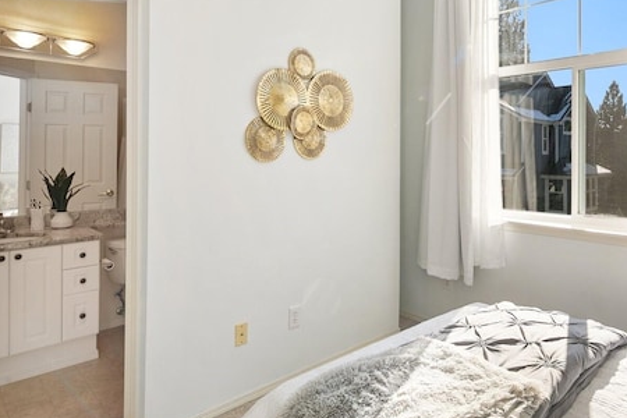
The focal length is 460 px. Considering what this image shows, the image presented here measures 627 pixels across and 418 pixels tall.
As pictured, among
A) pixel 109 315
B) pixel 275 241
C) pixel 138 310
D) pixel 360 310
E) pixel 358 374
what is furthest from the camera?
pixel 109 315

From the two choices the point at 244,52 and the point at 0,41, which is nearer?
the point at 244,52

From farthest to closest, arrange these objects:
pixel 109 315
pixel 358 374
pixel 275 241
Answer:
1. pixel 109 315
2. pixel 275 241
3. pixel 358 374

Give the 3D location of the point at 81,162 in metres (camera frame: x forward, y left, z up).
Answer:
(3.50, 1.63, 0.33)

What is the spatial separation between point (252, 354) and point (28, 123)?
7.29 feet

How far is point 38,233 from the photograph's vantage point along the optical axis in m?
3.15

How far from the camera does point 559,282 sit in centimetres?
250

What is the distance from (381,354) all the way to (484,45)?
2.14 meters

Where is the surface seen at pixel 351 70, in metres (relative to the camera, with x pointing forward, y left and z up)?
(2.81, -0.24, 0.84)

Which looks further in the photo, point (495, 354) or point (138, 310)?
point (138, 310)

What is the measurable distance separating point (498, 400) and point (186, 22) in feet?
6.26

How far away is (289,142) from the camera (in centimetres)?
251

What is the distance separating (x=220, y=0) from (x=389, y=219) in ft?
5.42

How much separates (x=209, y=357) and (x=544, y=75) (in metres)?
2.43

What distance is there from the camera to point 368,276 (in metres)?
2.98

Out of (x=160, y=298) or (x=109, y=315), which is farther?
(x=109, y=315)

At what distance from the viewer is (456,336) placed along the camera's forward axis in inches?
58.2

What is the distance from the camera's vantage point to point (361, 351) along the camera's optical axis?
4.85 ft

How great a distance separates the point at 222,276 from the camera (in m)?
2.27

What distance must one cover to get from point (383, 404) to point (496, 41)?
7.83 ft

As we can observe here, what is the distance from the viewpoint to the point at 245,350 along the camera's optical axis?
2392 millimetres

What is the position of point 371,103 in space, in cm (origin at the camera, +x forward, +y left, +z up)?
(293, -38, 67)

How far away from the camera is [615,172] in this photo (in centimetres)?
234
